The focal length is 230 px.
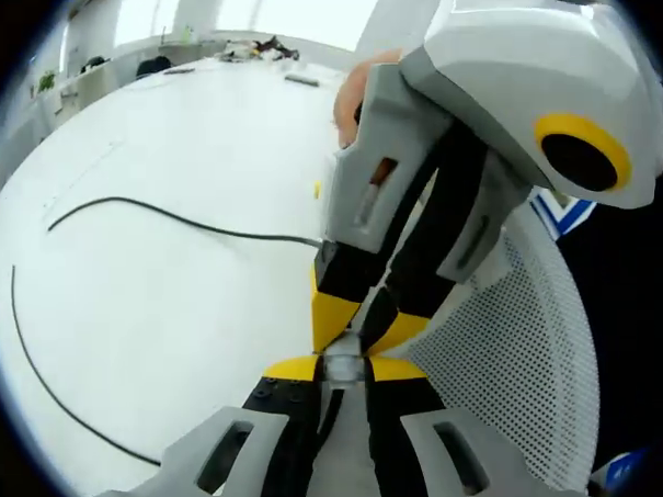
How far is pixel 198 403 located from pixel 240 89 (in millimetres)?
874

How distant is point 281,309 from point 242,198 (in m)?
0.186

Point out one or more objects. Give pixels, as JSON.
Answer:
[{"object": "thin black cable", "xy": [186, 222]}, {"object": "small grey cable gland", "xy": [343, 359]}]

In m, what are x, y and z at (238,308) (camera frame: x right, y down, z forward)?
(-0.103, 0.066, 0.235)

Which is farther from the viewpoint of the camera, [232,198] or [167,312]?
[232,198]

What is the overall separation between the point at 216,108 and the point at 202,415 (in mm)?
678

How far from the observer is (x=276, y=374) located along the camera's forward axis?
0.279 feet

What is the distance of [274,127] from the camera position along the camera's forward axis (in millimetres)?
500

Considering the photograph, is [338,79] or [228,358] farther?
[338,79]

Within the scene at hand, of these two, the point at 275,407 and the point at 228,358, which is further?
the point at 228,358

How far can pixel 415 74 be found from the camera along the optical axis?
4.8cm

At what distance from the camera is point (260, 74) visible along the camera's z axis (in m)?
0.827

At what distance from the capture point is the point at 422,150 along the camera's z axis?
0.066 meters

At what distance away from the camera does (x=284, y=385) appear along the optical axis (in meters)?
0.078

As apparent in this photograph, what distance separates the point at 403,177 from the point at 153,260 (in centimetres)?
29.5

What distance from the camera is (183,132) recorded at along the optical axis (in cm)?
39.8

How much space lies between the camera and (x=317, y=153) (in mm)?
475

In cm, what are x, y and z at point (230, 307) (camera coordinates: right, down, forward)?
(-11.1, 6.4, 23.3)
